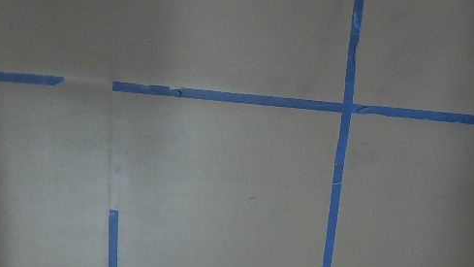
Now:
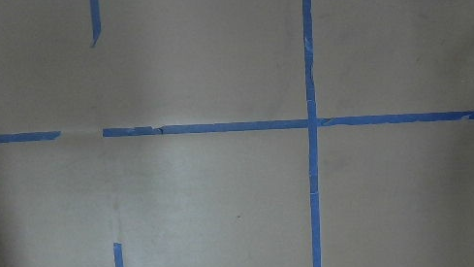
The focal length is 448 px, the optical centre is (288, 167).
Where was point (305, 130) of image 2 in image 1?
[338, 115]
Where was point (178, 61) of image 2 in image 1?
[210, 18]
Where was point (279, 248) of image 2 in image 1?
[290, 236]
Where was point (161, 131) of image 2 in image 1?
[179, 93]
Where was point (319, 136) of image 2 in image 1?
[352, 123]
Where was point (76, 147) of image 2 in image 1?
[79, 97]
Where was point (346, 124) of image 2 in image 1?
[383, 115]
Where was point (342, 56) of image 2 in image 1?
[391, 40]
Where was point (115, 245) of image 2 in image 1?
[112, 212]
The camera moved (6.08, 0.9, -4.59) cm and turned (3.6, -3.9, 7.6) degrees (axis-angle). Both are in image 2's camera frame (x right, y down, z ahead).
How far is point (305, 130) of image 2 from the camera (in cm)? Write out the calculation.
Match in image 1: (338, 115)
Lens distortion: small
With the camera's turn undone = (338, 115) rotated by (-3.6, 3.9, -7.6) degrees = (363, 135)
Disparity in x = 363 - 305 = 58 px
Pixels from centre = 363 - 288 = 75 px
Depth = (focal length * move right - pixels from centre * move ahead) / disparity = (448 * 6.08 - 75 * (-4.59)) / 58 = (2723.84 - (-344.25)) / 58 = 3068.09 / 58 = 52.9 cm
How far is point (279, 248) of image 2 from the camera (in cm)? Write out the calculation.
Match in image 1: (290, 236)
Lens distortion: small
With the camera's turn undone = (290, 236) rotated by (-3.6, 3.9, -7.6) degrees = (332, 262)
Disparity in x = 332 - 279 = 53 px
Pixels from centre = 332 - 288 = 44 px
Depth = (focal length * move right - pixels from centre * move ahead) / disparity = (448 * 6.08 - 44 * (-4.59)) / 53 = (2723.84 - (-201.96)) / 53 = 2925.8 / 53 = 55.2 cm
